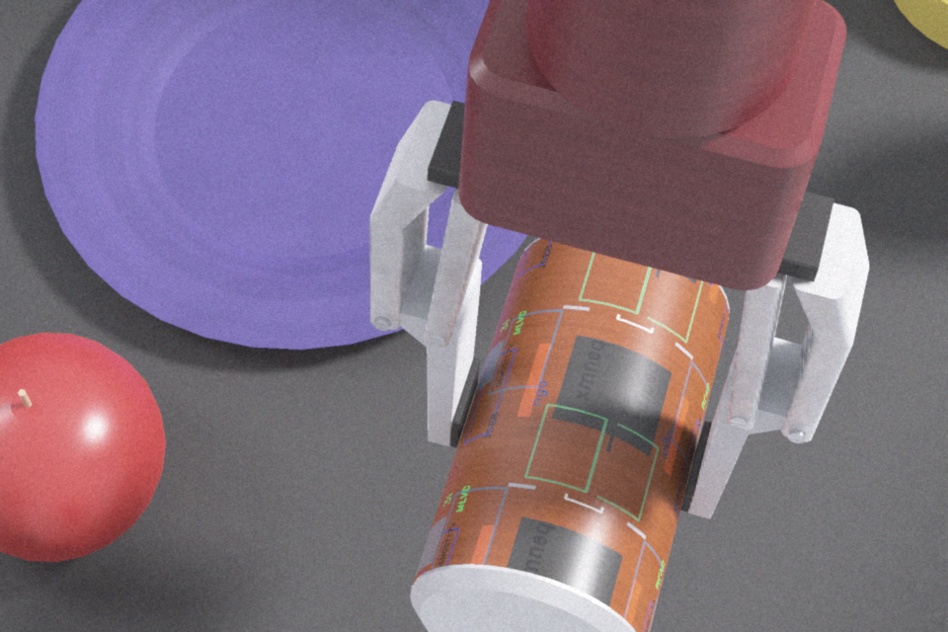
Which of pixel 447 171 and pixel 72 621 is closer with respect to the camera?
pixel 447 171

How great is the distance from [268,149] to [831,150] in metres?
0.24

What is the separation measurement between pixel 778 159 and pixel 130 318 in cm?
43.8

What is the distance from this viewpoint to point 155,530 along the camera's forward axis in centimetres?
73.9

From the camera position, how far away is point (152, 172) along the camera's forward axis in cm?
80.3

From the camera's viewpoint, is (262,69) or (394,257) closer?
(394,257)

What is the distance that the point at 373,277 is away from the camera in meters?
0.49

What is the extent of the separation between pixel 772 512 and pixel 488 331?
0.437 feet

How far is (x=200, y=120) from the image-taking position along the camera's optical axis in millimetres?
815

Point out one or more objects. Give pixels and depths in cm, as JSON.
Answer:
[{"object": "can", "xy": [574, 449], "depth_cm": 52.3}]

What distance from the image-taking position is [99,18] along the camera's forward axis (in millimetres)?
825

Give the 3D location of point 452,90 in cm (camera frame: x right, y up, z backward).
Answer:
(-0.9, 9.6, -82.1)

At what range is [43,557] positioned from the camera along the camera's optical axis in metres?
0.70

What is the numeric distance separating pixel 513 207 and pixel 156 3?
1.457 feet

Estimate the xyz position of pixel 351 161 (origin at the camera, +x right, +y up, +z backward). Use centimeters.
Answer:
(-5.1, 6.4, -80.6)

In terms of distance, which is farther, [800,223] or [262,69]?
[262,69]

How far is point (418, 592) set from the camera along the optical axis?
1.730 ft

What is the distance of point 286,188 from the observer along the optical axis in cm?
80.1
